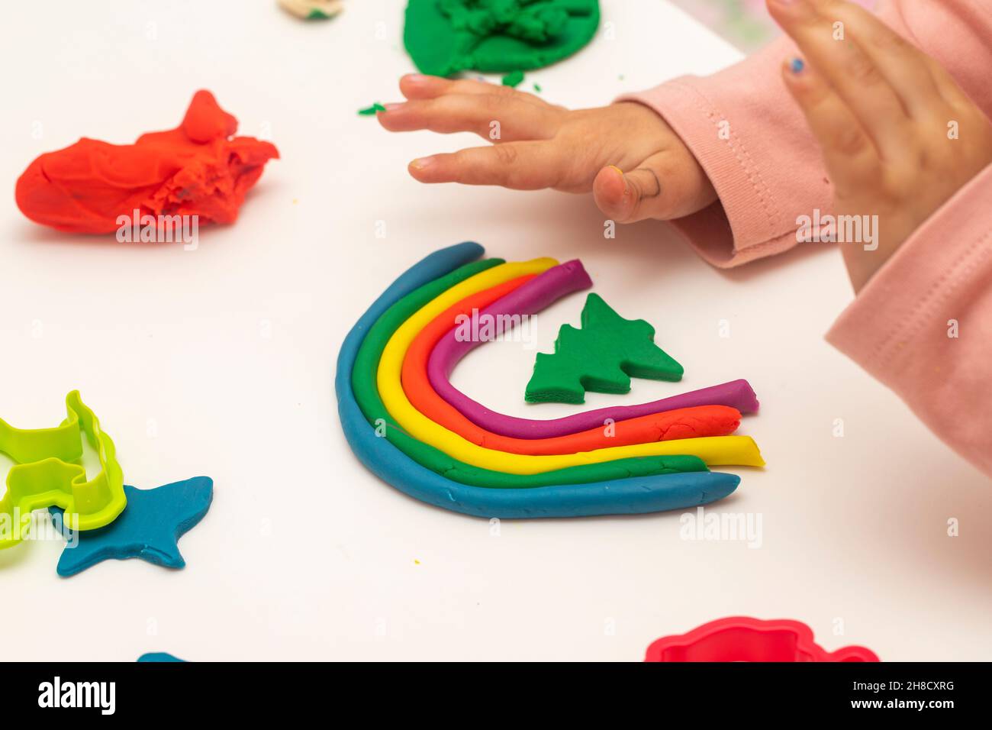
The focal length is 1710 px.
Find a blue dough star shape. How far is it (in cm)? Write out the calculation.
Pixel: (142, 527)
Edge pixels: (59, 568), (211, 492)
Apparent span = √((211 − 59)² + (568 − 492)²) = 170 px
Physical span ≈ 4.8 cm
Depth = focal length × physical span / apparent span = 1710 × 4.8 / 170 = 48.3 cm
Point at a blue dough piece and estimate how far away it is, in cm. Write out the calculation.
Pixel: (483, 495)
Edge pixels: (337, 362), (710, 502)
Apparent span = √((710 − 337)² + (502 − 362)²) = 398 px
Physical span ≈ 11.4 cm
Depth = focal length × physical span / apparent span = 1710 × 11.4 / 398 = 49.0 cm
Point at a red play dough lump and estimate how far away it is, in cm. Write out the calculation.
Pixel: (147, 174)
Edge pixels: (18, 200), (278, 150)
Apparent span = √((278 − 18)² + (200 − 150)²) = 265 px
Physical span ≈ 9.2 cm
Depth = focal length × physical span / apparent span = 1710 × 9.2 / 265 = 59.4 cm
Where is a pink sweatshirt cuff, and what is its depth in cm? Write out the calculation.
Pixel: (744, 157)
Edge pixels: (726, 69), (766, 254)
Apparent span = √((766 − 726)² + (254 − 69)²) = 189 px
Physical span ≈ 6.5 cm
Depth = focal length × physical span / apparent span = 1710 × 6.5 / 189 = 58.8 cm
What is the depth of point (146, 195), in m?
0.59
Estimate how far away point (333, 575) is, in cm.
47.8
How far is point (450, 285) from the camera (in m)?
0.57
